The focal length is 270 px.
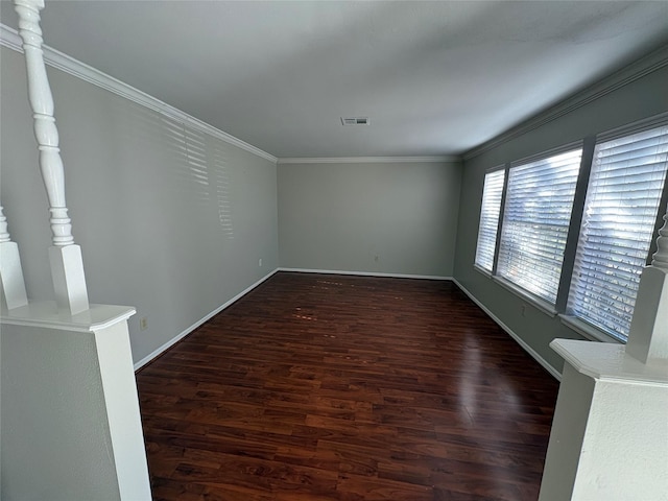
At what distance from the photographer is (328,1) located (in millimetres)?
1192

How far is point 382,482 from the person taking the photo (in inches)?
55.1

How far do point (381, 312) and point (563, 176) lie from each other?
7.86 feet

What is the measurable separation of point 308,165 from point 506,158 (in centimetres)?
334

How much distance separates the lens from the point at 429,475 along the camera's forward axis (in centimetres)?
144

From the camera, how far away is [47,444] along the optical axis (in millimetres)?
1069

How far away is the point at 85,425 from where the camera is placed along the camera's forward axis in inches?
39.4

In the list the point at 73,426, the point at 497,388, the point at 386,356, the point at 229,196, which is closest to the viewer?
the point at 73,426

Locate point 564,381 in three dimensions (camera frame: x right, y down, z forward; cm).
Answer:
(76, 43, 88)

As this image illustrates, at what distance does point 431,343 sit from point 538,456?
51.1 inches

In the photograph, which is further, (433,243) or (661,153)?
(433,243)

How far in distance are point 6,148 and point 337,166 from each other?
4.30 metres

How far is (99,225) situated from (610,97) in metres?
3.77

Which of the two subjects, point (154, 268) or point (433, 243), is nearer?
point (154, 268)

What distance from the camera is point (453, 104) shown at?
2.36m

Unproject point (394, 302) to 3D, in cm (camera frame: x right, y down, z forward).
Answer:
(91, 78, 403)

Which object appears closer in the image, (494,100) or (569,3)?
(569,3)

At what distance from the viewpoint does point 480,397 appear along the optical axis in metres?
2.04

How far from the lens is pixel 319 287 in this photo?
467 centimetres

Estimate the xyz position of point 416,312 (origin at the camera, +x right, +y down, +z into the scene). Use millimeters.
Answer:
(1133, 848, 3643)

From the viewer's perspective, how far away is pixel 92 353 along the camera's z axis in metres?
0.93

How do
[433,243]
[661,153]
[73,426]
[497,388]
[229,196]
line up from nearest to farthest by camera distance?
[73,426] → [661,153] → [497,388] → [229,196] → [433,243]

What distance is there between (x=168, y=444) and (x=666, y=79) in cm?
360
